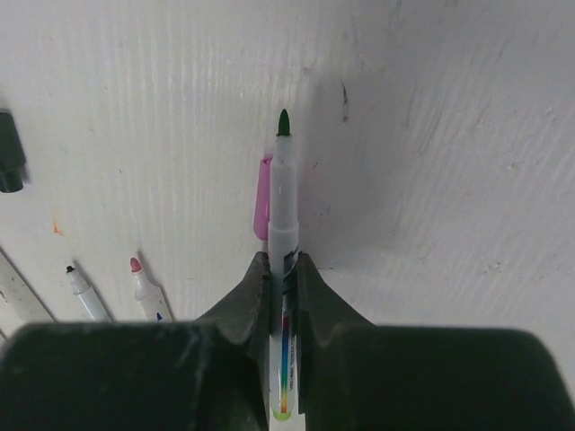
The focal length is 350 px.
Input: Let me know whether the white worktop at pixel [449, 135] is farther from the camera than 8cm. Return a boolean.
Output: True
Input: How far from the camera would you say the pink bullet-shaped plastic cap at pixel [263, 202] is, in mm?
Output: 140mm
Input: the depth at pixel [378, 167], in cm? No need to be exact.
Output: 13cm
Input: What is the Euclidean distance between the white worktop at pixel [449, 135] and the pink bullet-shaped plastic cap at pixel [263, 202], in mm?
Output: 71mm
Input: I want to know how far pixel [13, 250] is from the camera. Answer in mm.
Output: 184mm
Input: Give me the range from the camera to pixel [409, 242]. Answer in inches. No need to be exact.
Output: 5in
